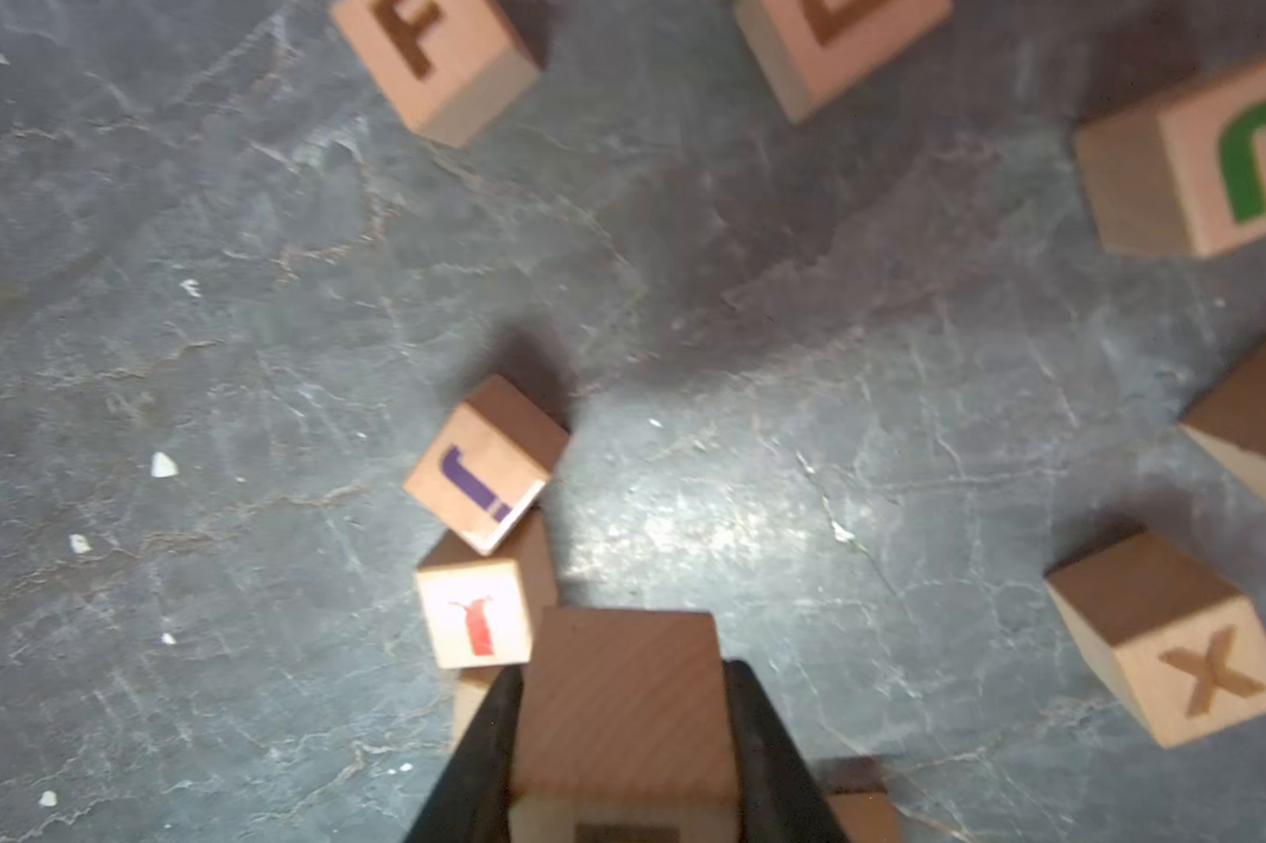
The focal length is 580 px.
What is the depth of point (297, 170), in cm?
16.6
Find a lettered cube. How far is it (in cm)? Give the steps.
Position in the image: (1219, 162)
Opposite edges: (1199, 82), (1251, 241)
Size in the image = sqrt((1251 - 1199)^2 + (241 - 82)^2) = 167 px
Physical size ≈ 3.1 cm
Distance from the camera = focal length * physical size / size in the image = 580 * 3.1 / 167 = 10.8 cm
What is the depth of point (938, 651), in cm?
17.4
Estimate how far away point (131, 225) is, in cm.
17.6
